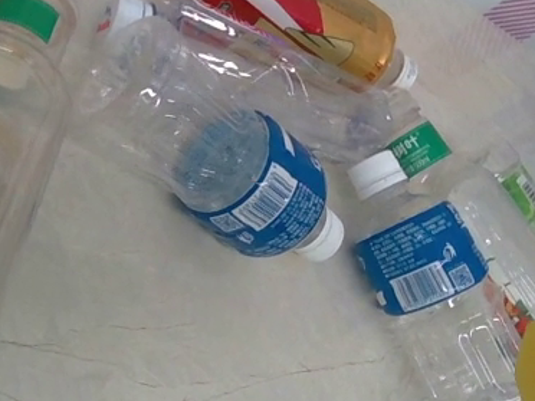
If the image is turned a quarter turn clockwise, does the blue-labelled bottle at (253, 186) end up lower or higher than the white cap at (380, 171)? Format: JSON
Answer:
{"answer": "higher"}
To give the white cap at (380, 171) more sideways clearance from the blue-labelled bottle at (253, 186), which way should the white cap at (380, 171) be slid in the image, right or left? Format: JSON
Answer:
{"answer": "right"}
